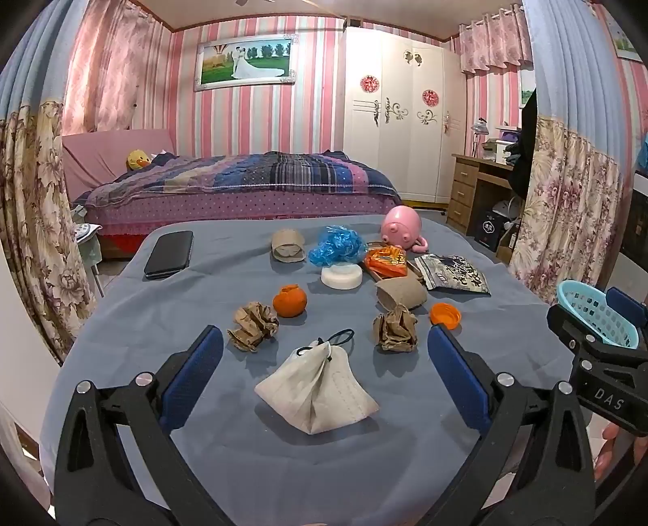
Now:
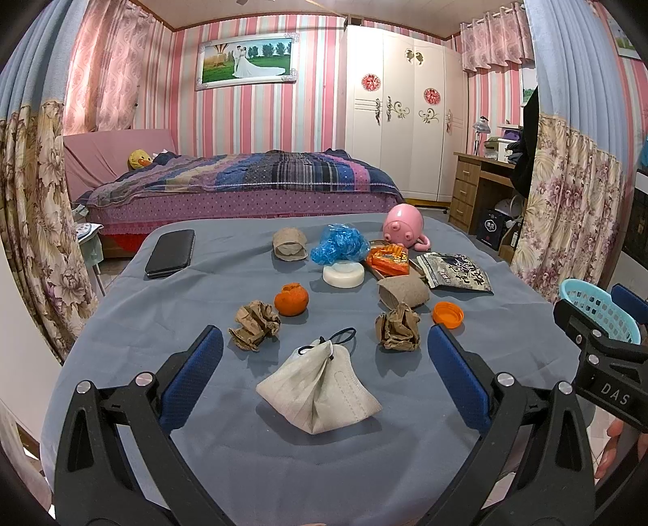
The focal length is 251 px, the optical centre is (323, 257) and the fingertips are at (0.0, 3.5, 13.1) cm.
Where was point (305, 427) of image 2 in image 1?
[303, 427]
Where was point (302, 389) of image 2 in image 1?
[300, 389]
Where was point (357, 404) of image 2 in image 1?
[355, 404]
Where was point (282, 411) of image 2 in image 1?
[280, 411]
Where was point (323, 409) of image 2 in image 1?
[321, 409]
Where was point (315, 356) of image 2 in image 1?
[313, 357]
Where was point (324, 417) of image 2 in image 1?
[322, 417]
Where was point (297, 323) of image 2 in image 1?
[295, 324]
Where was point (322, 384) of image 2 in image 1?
[320, 385]
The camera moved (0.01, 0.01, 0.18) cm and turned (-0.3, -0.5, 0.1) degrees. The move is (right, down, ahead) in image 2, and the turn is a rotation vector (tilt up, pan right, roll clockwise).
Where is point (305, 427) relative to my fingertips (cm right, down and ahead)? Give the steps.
Match in image 1: (303, 427)
Lens distortion: too large to triangulate
Depth ≈ 15.1 cm
Right of the camera ≈ -1.4 cm
Down from the camera ≈ 12.3 cm
Offset = (right, down, depth) - fingertips = (-1.4, 12.3, 15.1) - (0.0, 3.5, 13.1) = (-1.4, 8.8, 2.0) cm
If I closed now, would that point be between the fingertips? no
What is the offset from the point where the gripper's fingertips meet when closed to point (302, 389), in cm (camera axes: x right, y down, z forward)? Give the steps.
Match in image 1: (300, 389)
Lens distortion: too large to triangulate
Depth ≈ 17.1 cm
Right of the camera ≈ -1.6 cm
Down from the camera ≈ 10.0 cm
Offset = (right, down, depth) - fingertips = (-1.6, 10.0, 17.1) - (0.0, 3.5, 13.1) = (-1.6, 6.5, 4.0) cm
If I closed now, would that point be between the fingertips? no
